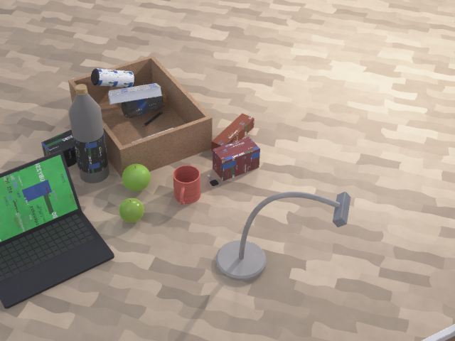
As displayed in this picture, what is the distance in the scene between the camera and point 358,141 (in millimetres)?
2187

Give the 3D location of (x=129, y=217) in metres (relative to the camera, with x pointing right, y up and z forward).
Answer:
(-0.265, -0.128, 1.873)

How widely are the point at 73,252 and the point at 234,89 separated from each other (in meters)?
0.88

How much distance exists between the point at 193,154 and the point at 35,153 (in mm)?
487

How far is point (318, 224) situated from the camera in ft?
6.29

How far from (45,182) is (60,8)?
1.19 meters

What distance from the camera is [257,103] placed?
91.86 inches

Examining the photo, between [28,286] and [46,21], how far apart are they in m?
1.34

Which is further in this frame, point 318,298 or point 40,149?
point 40,149

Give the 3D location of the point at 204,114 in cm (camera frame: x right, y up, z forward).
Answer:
(-7.0, 16.8, 208.4)

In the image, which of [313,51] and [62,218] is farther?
[313,51]

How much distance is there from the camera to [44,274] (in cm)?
175.5

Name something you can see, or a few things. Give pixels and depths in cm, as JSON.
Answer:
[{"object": "laptop", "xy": [43, 230], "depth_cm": 186.7}, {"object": "book", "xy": [134, 93], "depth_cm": 203.7}]

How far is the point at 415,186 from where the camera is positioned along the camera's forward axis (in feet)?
6.68

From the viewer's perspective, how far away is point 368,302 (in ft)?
5.63

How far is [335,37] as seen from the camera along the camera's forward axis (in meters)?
2.66

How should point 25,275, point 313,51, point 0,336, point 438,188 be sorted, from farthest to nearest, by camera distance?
point 313,51 > point 438,188 > point 25,275 > point 0,336

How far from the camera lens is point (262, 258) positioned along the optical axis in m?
1.79
